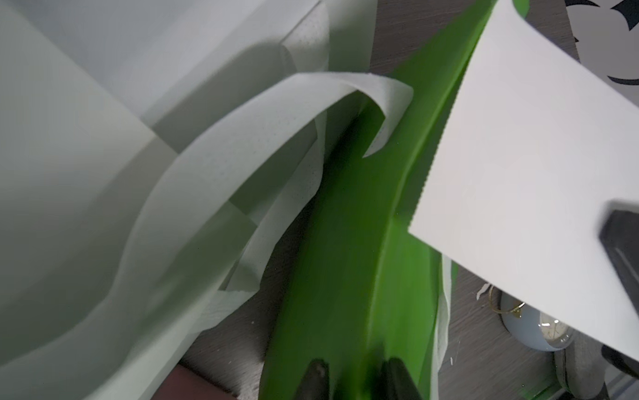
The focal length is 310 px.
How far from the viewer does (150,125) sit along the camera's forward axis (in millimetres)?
81

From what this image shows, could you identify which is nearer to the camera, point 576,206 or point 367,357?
point 367,357

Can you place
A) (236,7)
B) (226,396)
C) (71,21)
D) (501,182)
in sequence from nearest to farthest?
(71,21) < (236,7) < (501,182) < (226,396)

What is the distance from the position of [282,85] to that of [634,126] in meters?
0.14

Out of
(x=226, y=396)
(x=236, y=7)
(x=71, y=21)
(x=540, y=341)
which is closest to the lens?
(x=71, y=21)

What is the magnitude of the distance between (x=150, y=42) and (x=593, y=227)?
0.504 ft

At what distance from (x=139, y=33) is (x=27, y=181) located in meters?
0.04

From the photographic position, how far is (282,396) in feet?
0.55

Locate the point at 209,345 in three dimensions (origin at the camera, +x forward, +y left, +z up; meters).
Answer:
(0.298, 0.099, -0.125)

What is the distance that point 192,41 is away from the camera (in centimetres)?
8.0

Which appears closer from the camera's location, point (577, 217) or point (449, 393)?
point (577, 217)

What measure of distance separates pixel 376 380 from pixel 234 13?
98 millimetres

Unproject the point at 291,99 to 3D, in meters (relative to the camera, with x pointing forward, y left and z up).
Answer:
(0.092, 0.007, 0.027)

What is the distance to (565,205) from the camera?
11.0 cm

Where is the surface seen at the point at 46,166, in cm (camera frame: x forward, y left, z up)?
(6.7, 5.3, 0.6)

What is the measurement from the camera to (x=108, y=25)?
6.5 cm

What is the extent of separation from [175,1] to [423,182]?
0.08 m

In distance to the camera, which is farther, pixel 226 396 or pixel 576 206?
pixel 226 396

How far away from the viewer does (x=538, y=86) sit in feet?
0.35

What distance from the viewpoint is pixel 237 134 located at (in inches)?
3.51

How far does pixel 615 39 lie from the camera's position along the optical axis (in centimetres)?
45.0

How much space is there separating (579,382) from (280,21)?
0.51m

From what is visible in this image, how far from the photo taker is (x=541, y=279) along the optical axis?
0.11 m
